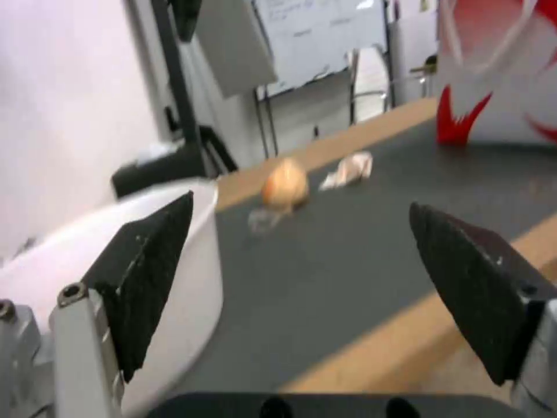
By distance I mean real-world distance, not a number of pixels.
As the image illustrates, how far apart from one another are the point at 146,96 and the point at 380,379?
28.66 inches

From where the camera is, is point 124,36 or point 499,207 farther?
point 124,36

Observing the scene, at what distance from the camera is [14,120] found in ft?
2.094

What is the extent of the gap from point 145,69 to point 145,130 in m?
0.148

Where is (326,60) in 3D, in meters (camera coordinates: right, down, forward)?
(0.523, -1.200, 3.039)

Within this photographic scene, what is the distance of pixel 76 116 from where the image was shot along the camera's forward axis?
2.214ft

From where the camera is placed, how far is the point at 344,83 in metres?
3.319

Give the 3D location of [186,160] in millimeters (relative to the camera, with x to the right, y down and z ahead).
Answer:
(-213, -85, 657)

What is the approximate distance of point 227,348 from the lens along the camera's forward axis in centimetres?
26.0

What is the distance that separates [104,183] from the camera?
71.9 cm

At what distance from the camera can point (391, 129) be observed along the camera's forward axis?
74.2 cm

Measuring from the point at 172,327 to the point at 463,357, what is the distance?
0.771 ft

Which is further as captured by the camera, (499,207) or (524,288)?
(499,207)

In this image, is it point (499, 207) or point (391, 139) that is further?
point (391, 139)

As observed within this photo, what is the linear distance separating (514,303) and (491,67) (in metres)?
0.453

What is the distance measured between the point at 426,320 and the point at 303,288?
11.9 centimetres

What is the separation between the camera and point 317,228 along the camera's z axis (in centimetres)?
40.2

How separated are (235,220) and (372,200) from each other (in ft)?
0.774

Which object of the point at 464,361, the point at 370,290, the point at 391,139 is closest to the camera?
the point at 464,361

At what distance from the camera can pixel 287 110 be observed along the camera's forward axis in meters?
3.134

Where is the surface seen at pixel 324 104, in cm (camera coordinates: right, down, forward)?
(54.4, -90.9, 328.2)

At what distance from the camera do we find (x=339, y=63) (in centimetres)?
309.9

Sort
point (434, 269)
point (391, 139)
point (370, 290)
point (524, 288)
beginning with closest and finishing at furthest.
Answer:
point (524, 288), point (434, 269), point (370, 290), point (391, 139)
